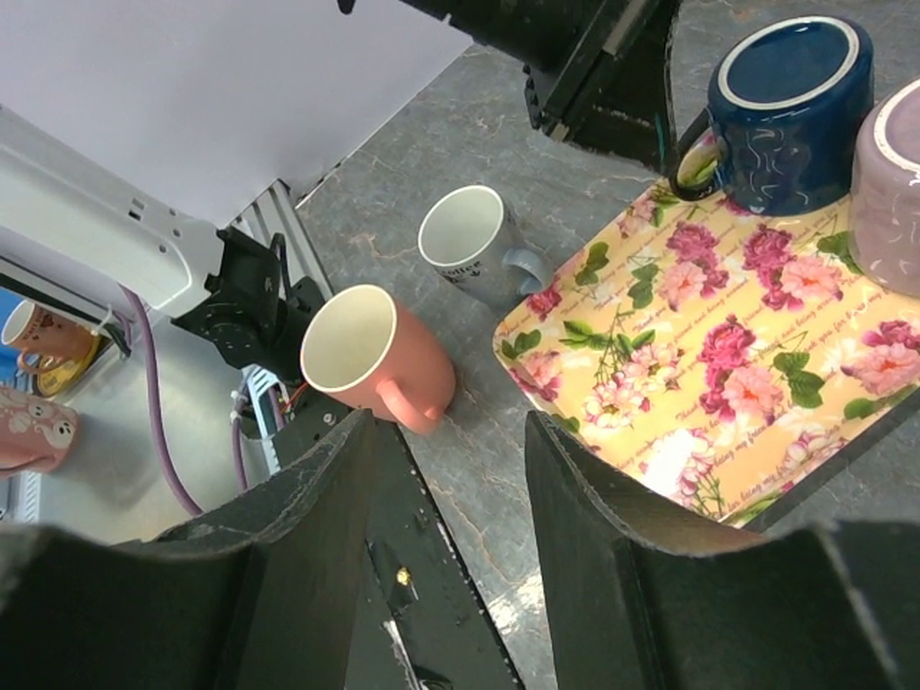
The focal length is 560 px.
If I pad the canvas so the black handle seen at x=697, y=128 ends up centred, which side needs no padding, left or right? Left.
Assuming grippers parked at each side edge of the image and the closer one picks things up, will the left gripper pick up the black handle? No.
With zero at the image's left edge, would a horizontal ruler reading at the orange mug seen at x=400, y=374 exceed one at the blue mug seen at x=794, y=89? No.
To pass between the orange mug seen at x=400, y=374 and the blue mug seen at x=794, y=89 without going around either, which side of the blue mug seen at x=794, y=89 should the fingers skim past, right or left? Left.
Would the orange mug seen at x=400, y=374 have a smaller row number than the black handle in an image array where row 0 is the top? No.
